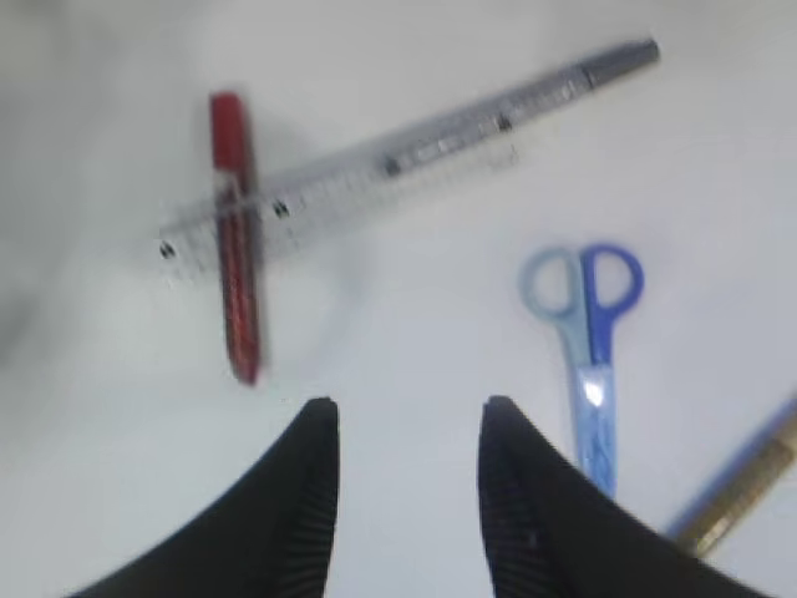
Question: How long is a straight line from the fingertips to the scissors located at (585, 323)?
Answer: approx. 17.2 cm

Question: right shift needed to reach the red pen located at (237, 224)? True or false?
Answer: false

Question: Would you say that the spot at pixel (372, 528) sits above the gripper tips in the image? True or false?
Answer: false

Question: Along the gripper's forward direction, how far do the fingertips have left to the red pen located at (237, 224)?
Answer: approx. 15.2 cm

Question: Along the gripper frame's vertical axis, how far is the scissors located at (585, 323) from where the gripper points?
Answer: 4.3 cm down

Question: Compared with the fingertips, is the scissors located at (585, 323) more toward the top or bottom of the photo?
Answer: top

